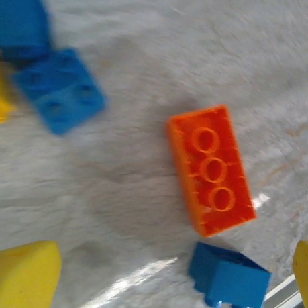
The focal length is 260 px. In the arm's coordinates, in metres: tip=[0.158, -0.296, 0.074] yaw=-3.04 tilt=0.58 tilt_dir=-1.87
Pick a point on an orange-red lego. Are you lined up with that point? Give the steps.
Orange-red lego: at (212, 171)
Going straight down, the gripper lands at: (150, 226)
Offset right in the picture: about 0.030 m
Offset up in the picture: about 0.031 m
Picture right, in the arm's axes = (cos(yaw), sin(yaw)) = (cos(-3.04), sin(-3.04)) = (-0.995, -0.101)
Picture up, in the arm's axes = (-sin(yaw), cos(yaw)) = (0.101, -0.995)
Move = offset right * picture right + offset up * picture up = 0.030 * (-0.995, -0.101) + 0.031 * (0.101, -0.995) = (-0.027, -0.034) m
Target = tip + move = (0.158, -0.296) + (-0.027, -0.034) = (0.131, -0.330) m
Length of the move = sqrt((-0.027)^2 + (-0.034)^2) = 0.043 m
Lined up (within 0.02 m)? 0.043 >= 0.02, so no
